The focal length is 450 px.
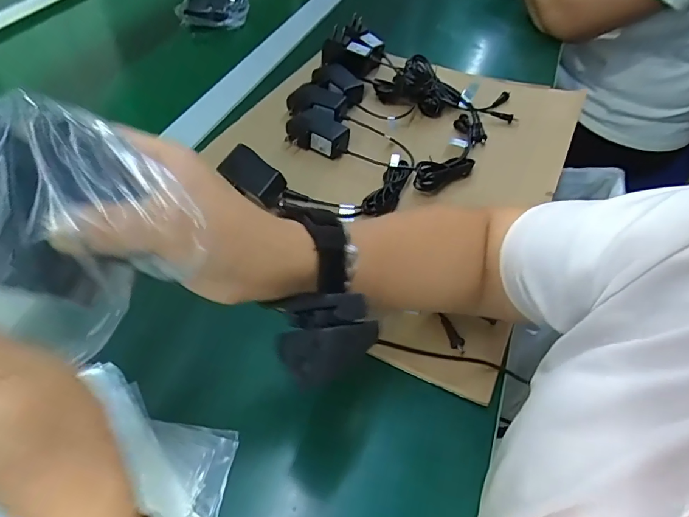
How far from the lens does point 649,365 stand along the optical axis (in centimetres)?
19.9

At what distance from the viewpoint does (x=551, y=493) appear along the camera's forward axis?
0.686 ft

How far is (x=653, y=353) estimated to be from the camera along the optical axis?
0.200 meters

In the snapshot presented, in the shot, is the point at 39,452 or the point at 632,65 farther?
the point at 632,65

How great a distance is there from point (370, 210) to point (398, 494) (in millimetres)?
270

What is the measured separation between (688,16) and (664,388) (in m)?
0.770

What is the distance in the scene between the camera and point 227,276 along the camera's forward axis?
0.726ft

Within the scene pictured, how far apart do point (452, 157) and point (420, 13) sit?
70.8cm

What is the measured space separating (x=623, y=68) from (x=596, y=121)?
0.101 m

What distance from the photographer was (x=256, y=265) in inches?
8.92

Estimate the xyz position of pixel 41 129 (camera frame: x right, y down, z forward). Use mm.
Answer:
(-128, -54, 185)

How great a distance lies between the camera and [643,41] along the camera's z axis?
758 mm

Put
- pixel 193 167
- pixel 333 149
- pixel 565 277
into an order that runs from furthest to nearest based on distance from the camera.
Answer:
pixel 333 149
pixel 565 277
pixel 193 167

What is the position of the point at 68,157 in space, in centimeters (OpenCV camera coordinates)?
(-11.8, -4.3, 18.8)

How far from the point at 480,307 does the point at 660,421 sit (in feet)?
0.596

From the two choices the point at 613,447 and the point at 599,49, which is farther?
the point at 599,49

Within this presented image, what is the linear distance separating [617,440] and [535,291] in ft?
0.347

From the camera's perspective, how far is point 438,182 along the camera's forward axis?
50.4cm

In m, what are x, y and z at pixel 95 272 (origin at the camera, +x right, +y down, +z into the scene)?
(-0.110, 0.006, 0.194)

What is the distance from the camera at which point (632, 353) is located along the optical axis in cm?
20.8

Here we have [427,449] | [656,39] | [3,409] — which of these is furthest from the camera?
[656,39]

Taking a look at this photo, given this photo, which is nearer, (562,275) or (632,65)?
(562,275)

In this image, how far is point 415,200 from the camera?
0.504 metres
